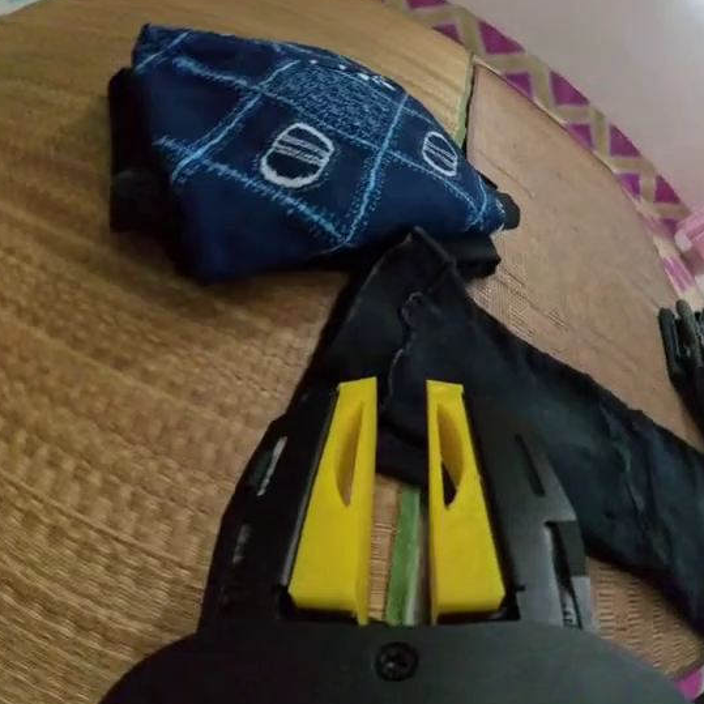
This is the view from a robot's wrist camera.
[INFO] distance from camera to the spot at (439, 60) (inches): 35
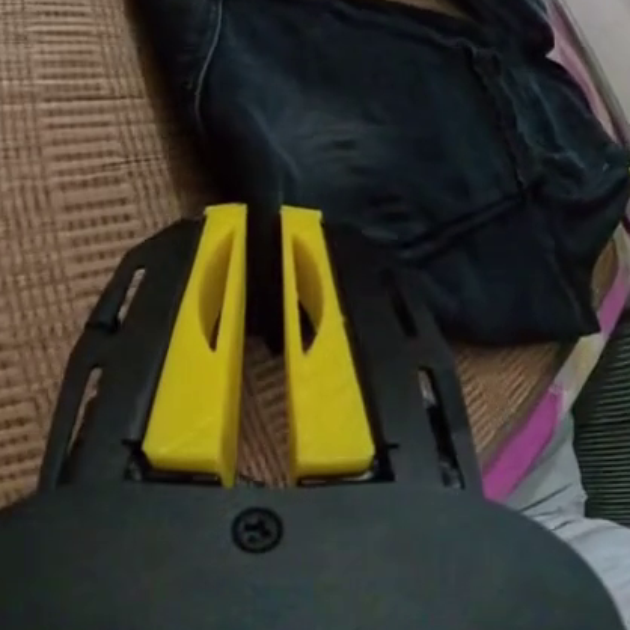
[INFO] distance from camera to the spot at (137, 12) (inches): 6
